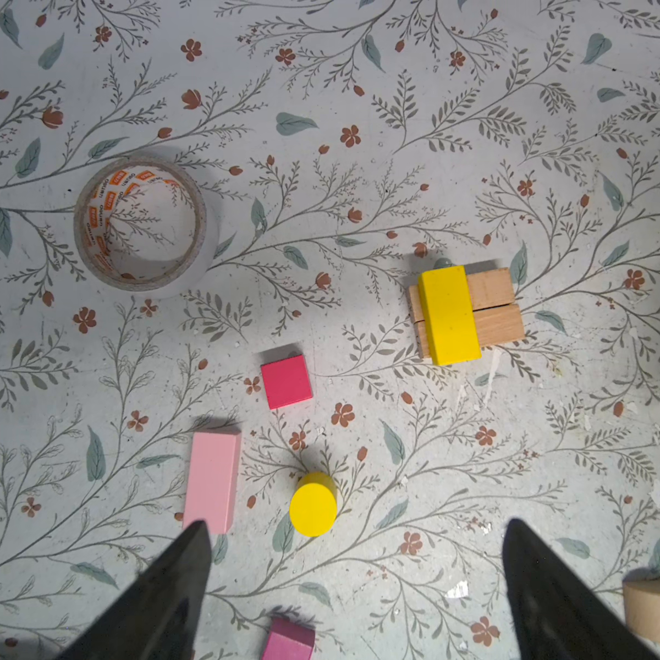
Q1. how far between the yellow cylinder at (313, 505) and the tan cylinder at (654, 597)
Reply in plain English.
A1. That's roughly 0.236 meters.

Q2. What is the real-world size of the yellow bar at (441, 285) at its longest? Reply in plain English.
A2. Approximately 0.060 meters.

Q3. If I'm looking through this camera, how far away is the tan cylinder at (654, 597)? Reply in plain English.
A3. 0.248 meters.

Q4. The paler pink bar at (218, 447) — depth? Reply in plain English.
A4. Somewhere near 0.249 meters.

